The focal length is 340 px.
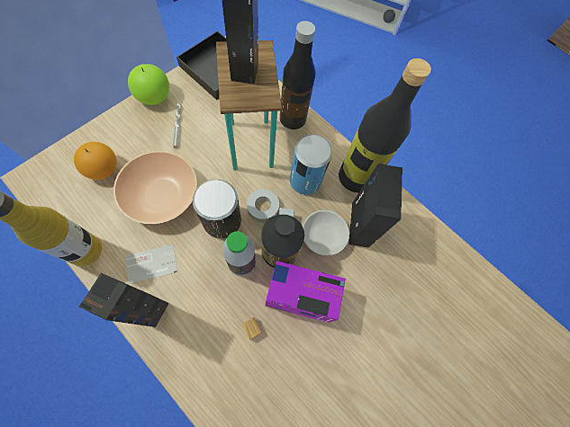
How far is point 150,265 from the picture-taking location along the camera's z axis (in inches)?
24.13

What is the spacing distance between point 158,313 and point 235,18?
45.9cm

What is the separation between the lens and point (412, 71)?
426 millimetres

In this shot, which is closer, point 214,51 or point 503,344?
point 503,344

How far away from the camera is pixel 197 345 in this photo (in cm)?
57.1

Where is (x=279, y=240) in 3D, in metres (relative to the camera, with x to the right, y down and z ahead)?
(-0.008, 0.042, 0.517)

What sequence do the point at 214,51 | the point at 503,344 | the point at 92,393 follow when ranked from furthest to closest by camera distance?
the point at 92,393, the point at 214,51, the point at 503,344

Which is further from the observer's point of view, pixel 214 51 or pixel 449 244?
pixel 214 51

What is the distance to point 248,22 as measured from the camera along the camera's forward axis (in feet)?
1.388

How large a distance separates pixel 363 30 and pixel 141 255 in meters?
1.852

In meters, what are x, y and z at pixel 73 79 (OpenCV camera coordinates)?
(-0.633, -0.401, 1.008)

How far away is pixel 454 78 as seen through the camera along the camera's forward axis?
1829mm

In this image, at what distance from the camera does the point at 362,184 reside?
2.167ft

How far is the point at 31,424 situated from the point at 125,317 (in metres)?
1.122

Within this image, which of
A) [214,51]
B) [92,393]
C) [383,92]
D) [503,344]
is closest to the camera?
[503,344]

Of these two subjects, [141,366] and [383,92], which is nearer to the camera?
[141,366]

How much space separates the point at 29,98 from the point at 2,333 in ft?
2.879

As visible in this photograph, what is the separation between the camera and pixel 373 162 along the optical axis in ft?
1.901

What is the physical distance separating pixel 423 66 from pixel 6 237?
1626 mm

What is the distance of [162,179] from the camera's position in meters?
0.672

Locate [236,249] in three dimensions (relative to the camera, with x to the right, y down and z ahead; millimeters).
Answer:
(-71, 53, 490)

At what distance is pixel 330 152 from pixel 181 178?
0.298m

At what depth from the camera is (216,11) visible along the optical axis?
1889mm
